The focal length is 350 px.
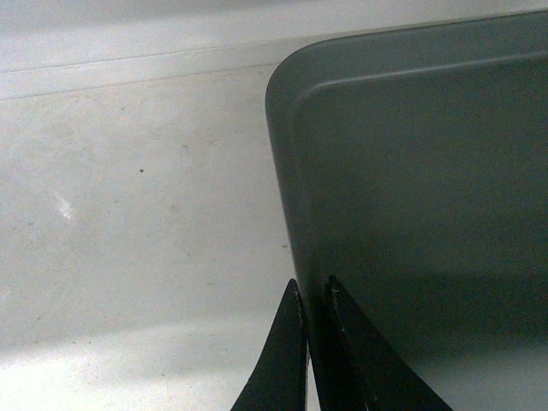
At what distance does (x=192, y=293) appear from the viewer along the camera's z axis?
17.4 centimetres

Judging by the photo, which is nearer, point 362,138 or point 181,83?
point 362,138

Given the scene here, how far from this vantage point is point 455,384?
0.089 metres

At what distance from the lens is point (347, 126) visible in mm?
136

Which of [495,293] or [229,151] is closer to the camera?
[495,293]

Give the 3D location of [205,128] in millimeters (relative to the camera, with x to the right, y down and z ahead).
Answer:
(-52, -59, 246)

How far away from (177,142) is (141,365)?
143 mm

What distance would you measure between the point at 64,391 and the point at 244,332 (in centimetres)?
8.4

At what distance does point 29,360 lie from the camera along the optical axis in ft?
0.601

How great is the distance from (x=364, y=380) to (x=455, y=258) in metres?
0.061

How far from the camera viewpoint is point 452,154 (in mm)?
127

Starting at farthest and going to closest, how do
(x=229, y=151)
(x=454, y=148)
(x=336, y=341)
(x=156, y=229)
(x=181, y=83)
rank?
(x=181, y=83) → (x=229, y=151) → (x=156, y=229) → (x=454, y=148) → (x=336, y=341)

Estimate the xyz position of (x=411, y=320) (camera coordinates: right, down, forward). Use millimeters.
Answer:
(38, 31, 98)

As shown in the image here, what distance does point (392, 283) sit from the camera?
0.104 meters

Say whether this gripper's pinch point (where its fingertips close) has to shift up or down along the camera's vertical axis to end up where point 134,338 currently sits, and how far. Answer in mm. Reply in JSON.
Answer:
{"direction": "down", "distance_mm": 38}

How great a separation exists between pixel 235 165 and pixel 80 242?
0.334 ft

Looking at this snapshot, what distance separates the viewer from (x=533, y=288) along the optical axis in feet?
0.328

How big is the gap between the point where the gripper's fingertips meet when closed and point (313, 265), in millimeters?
9

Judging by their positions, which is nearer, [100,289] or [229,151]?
[100,289]

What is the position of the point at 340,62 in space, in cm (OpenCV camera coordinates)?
(2.7, -6.4, 14.6)

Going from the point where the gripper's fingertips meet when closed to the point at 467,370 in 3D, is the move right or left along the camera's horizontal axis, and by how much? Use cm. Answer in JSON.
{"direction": "right", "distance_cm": 4.2}

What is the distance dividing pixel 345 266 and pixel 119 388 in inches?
4.93

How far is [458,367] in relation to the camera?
0.300 feet

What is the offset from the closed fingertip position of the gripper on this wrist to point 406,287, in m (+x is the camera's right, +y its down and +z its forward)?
(0.030, 0.000, 0.003)

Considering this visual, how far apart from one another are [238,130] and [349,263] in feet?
0.539

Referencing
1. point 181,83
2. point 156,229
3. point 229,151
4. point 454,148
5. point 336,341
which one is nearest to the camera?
point 336,341

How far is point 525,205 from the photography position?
115mm
